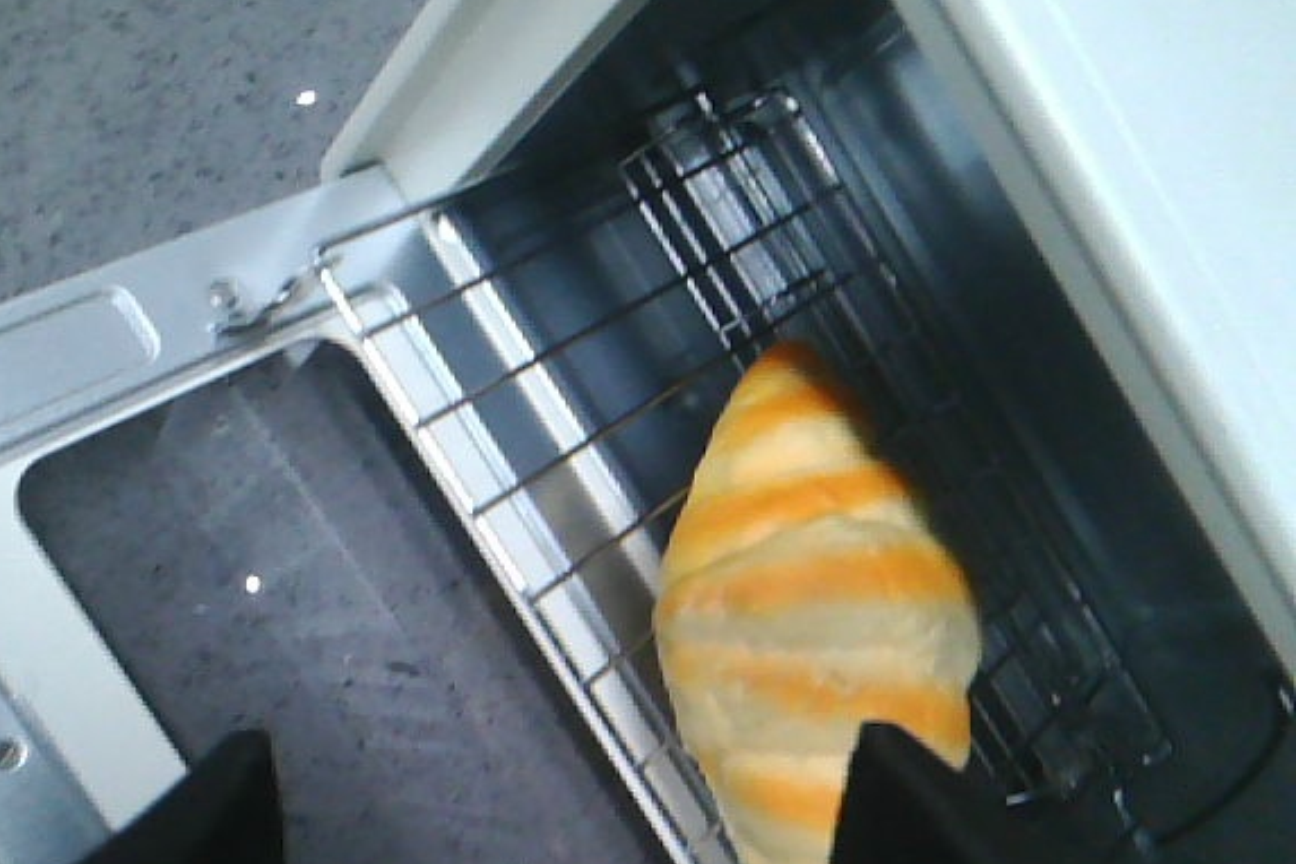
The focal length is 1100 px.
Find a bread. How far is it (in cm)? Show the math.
Pixel: (815, 611)
Endpoints: (685, 737), (971, 602)
Size in the image = sqrt((971 - 685)^2 + (737 - 602)^2) = 316 px
Real size ≈ 6.9 cm
Depth = focal length * real size / size in the image = 1100 * 6.9 / 316 = 24.0 cm
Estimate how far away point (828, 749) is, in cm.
22.8
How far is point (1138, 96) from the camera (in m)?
0.184
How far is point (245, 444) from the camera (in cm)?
29.6
